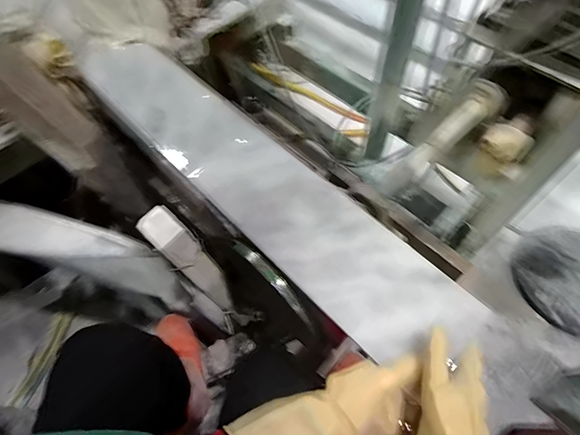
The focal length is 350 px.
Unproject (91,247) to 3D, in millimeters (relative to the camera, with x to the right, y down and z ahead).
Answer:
(-351, 54, 632)

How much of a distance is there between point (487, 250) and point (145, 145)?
1.209 m

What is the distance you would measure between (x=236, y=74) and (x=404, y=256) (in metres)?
1.248

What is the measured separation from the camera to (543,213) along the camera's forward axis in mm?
1539

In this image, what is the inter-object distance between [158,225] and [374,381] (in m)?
0.387

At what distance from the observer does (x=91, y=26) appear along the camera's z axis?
72.9cm

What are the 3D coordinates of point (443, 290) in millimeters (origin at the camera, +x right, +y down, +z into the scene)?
(199, 95, 456)

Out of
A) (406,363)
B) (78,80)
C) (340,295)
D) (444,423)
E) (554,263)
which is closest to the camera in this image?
(444,423)

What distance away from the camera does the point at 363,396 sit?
38.0 cm

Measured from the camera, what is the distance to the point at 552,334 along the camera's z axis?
1148 millimetres

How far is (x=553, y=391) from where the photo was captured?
0.591 m

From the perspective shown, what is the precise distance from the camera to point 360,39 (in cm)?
170.8

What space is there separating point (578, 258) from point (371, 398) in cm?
114.2

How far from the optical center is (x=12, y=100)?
68.6 cm

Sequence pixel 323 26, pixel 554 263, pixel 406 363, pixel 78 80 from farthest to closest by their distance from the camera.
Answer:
pixel 323 26 → pixel 554 263 → pixel 78 80 → pixel 406 363

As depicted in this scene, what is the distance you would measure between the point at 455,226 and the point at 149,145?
784 millimetres

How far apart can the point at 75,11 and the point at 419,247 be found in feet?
2.923

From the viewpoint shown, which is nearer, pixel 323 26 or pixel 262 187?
pixel 262 187

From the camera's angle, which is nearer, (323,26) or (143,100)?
(143,100)

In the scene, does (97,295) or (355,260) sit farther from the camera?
(97,295)

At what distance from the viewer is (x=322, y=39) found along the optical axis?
5.605 ft

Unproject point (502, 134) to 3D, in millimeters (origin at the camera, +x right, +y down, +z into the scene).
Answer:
(457, -178, 755)

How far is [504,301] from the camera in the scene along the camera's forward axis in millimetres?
1205
